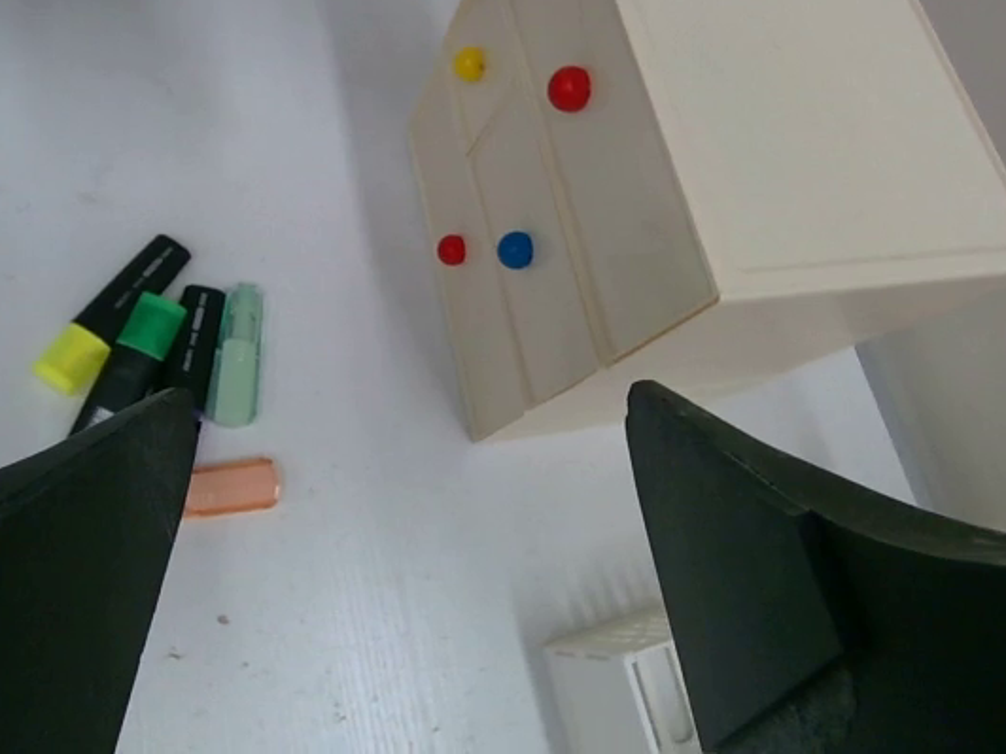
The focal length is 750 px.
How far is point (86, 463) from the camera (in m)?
0.104
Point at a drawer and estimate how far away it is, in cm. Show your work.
Position in the image: (543, 299)
Edges: (498, 110), (564, 388)
Size in the image = sqrt((564 - 498)^2 + (388 - 110)^2) = 286 px
Actual size: about 14.7 cm
Depth = focal length * actual size / size in the image = 750 * 14.7 / 286 = 38.5 cm
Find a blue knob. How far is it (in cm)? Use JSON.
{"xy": [515, 248], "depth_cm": 36.6}
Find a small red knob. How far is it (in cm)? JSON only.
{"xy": [452, 248], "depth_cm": 44.7}
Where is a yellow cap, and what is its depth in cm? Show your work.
Position in the image: (74, 361)
Edges: (51, 385), (93, 337)
Size in the image = sqrt((93 - 51)^2 + (385 - 337)^2) = 64 px
Actual size: about 3.2 cm
Depth = focal length * actual size / size in the image = 750 * 3.2 / 64 = 37.5 cm
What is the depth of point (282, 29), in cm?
52.5
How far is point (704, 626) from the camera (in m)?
0.108
